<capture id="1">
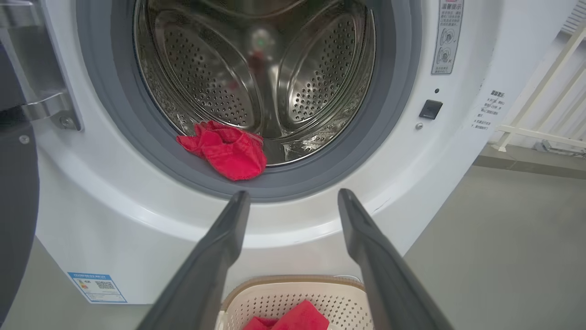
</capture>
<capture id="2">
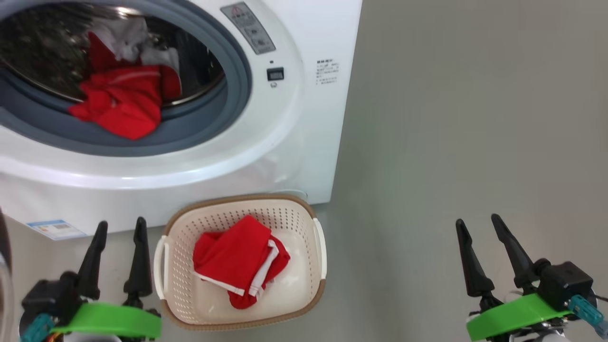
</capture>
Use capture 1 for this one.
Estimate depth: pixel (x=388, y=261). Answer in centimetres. 6.7 cm
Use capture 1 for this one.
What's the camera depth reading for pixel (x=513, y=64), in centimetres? 22.9 cm
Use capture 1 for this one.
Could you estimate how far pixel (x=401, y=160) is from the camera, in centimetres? 31.3 cm
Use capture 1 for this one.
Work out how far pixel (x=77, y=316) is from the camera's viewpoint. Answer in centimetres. 41.5 cm
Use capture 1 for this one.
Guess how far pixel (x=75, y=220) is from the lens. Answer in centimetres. 28.4 cm
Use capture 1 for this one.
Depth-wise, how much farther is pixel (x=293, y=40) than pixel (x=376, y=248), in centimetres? 43.2 cm
